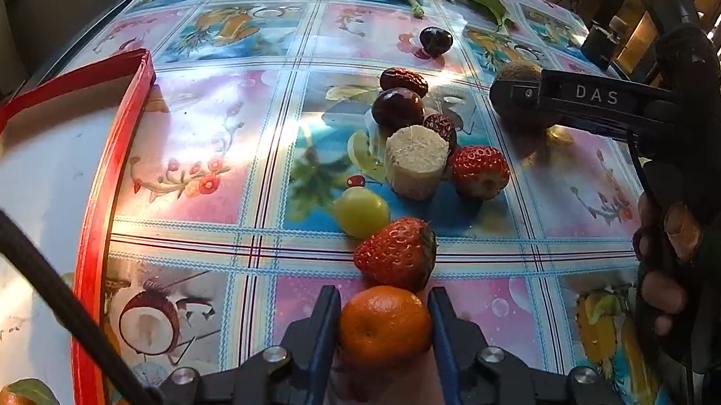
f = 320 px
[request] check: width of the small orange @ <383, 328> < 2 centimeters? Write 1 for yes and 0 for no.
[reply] 0
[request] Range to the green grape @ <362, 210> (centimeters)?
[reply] Approximately 13.1 centimeters.
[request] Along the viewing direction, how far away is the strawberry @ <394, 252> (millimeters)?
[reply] Approximately 113 millimeters.
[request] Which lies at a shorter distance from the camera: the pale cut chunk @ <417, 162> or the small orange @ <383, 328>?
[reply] The small orange.
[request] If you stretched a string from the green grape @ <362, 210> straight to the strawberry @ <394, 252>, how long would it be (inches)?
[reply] Approximately 1.1 inches.
